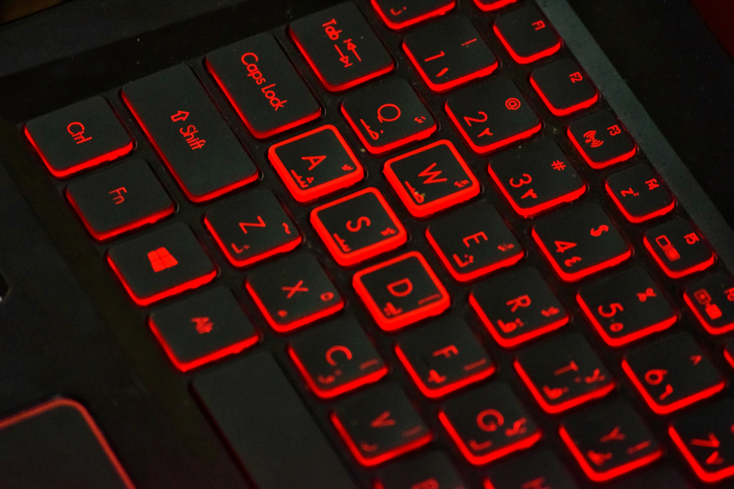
**Question:** I want to know how far the black keycap at (189, 133) is from the camera.
(A) 41 cm
(B) 14 cm
(C) 20 cm
(D) 28 cm
**Answer:** D

**Question:** What's the physical length of the black keycap at (189, 133)?
(A) 13 cm
(B) 7 cm
(C) 3 cm
**Answer:** C

